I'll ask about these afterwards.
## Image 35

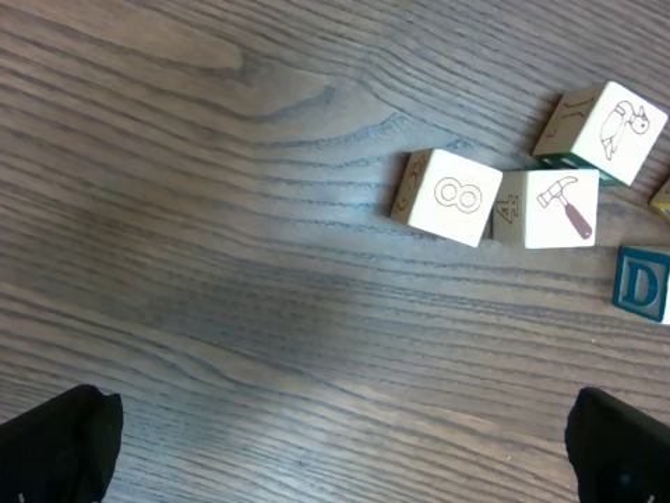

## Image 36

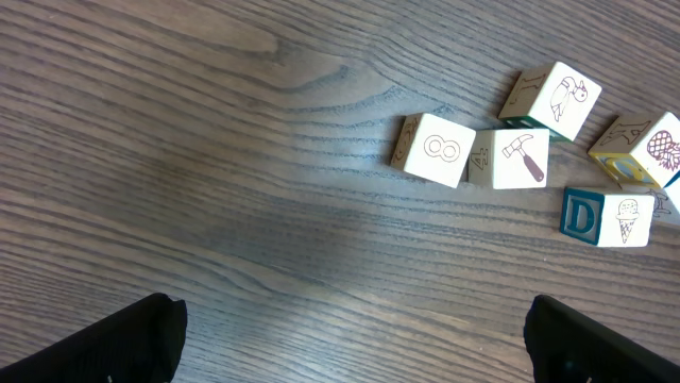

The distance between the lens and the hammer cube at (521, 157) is 17.4 cm.
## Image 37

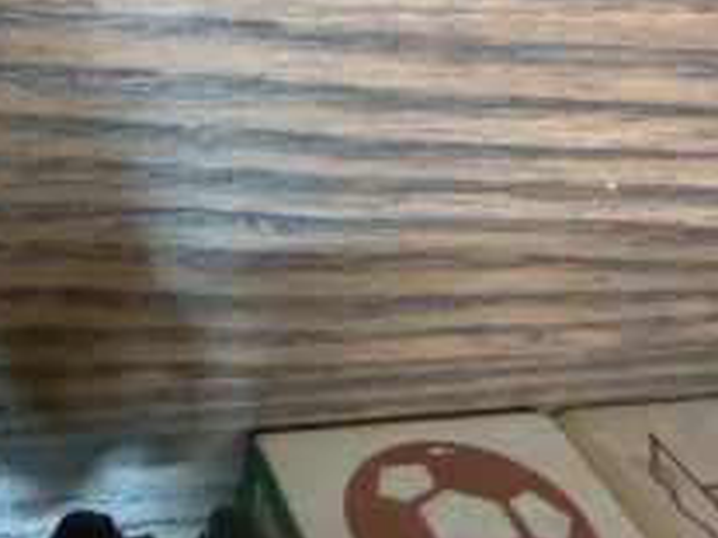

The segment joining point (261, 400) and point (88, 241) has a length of 2.5 cm.
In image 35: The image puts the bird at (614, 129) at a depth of 17.4 cm.
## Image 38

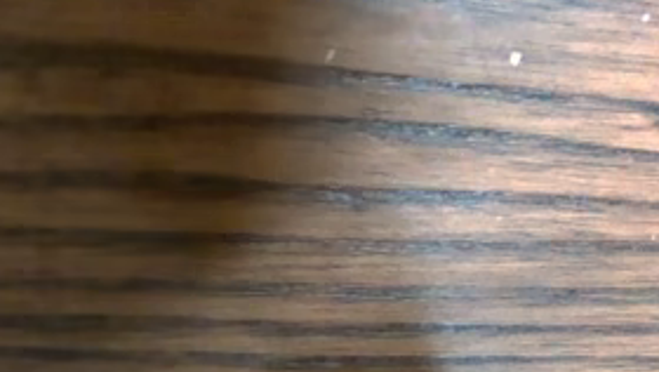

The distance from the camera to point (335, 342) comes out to 8.7 cm.
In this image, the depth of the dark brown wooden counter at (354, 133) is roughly 8.0 cm.
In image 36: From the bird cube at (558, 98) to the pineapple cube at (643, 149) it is 5.7 cm.
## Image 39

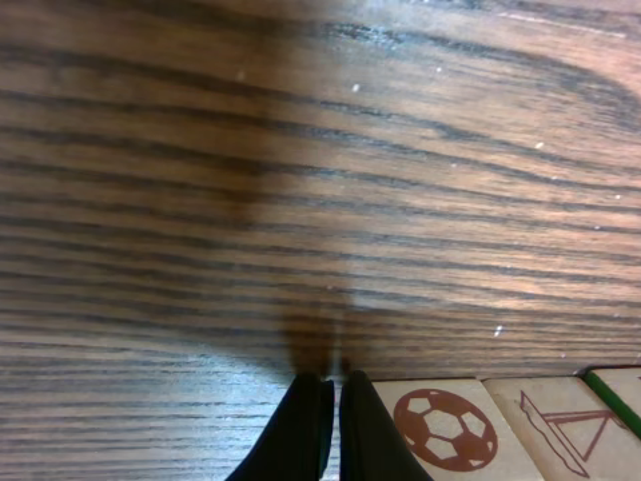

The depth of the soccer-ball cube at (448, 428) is 9.1 cm.
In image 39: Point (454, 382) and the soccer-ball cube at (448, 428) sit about 1.5 cm from each other.
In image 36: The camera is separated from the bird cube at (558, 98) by 17.2 cm.
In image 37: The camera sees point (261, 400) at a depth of 10.5 cm.
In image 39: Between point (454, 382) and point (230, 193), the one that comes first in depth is point (230, 193).
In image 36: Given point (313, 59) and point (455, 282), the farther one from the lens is point (455, 282).
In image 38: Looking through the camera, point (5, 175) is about 7.8 cm away.
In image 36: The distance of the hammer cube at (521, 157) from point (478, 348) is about 12.7 cm.
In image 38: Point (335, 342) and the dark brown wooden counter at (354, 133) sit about 2.5 cm from each other.
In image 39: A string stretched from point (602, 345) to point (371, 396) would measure 6.8 cm.
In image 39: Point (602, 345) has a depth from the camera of 10.8 cm.
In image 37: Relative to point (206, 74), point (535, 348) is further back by 2.9 cm.
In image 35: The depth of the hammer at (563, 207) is 17.6 cm.
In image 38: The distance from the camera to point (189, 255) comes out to 8.2 cm.
